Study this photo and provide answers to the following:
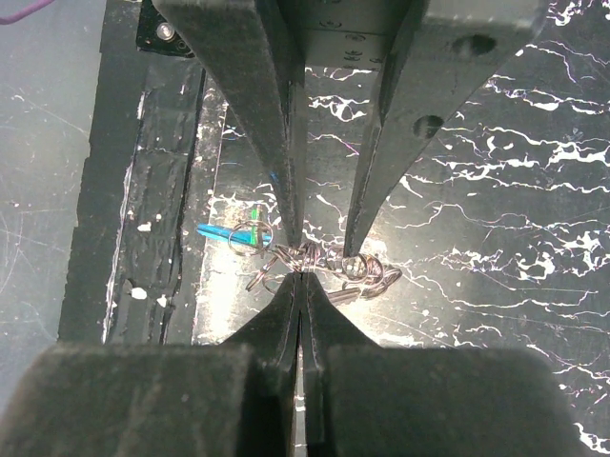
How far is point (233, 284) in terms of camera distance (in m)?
0.425

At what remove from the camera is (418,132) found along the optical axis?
0.347 feet

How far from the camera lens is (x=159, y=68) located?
43.2 cm

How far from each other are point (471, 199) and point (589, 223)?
0.137 metres

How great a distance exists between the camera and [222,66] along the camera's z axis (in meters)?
0.090

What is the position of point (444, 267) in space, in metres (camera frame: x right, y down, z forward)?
(0.157, 0.039, 0.420)

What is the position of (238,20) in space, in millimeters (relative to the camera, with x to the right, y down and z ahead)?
(-13, -42, 74)

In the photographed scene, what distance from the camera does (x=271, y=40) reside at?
0.083m

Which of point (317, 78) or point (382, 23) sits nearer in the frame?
point (382, 23)

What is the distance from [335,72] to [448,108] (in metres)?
0.365

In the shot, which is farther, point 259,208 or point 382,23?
point 259,208

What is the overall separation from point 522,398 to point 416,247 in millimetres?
405

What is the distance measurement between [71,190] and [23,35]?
0.193 meters

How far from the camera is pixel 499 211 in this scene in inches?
16.54

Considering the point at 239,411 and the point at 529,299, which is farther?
the point at 529,299

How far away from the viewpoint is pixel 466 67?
79 millimetres

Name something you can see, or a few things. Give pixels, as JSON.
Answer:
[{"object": "teal key", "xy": [217, 233]}, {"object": "keyring", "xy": [372, 270]}]

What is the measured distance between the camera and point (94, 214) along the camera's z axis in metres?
0.428
